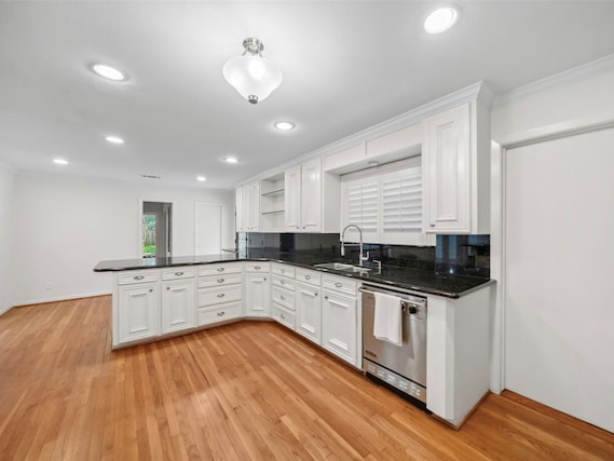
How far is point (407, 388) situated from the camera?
1.94m

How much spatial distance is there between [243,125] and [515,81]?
2.31 meters

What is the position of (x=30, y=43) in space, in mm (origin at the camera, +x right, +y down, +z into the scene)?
(-1545, -1050, 1547)

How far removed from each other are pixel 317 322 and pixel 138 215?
16.5 feet

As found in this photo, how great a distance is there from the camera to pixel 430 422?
1.75m

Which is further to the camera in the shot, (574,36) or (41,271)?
(41,271)

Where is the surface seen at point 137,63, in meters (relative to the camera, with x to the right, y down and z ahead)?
(-1.06, -1.05, 1.70)

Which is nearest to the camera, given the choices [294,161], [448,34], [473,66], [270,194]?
[448,34]

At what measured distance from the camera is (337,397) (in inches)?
80.5

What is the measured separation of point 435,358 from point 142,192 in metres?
6.40

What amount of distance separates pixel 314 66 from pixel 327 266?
2.06 metres

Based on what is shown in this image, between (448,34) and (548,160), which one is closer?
(448,34)

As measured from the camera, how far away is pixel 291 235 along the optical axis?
4715 mm

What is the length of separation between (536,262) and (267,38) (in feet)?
7.86

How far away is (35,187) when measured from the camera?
4940 mm

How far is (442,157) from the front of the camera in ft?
6.79

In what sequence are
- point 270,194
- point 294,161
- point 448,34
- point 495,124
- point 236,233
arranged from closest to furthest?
point 448,34, point 495,124, point 294,161, point 270,194, point 236,233

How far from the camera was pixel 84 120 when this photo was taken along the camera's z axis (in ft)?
8.50

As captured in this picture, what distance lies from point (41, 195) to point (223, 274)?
13.4 feet

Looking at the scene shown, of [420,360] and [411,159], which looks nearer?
[420,360]

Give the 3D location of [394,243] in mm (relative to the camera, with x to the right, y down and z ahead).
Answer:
(987, 145, 2848)

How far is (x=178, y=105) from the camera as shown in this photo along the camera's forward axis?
2247mm

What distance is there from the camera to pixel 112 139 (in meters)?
3.14
